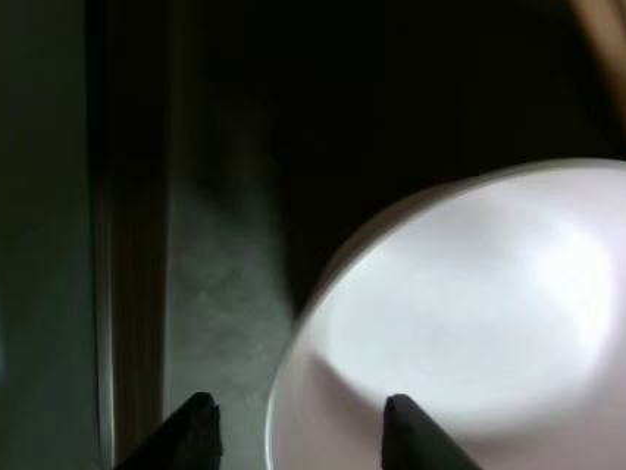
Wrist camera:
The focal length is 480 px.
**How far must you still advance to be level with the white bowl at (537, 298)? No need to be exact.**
Roughly 48 mm

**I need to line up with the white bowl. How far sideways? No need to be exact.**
Right: 72 mm

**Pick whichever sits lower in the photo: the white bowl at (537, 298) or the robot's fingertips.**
The robot's fingertips

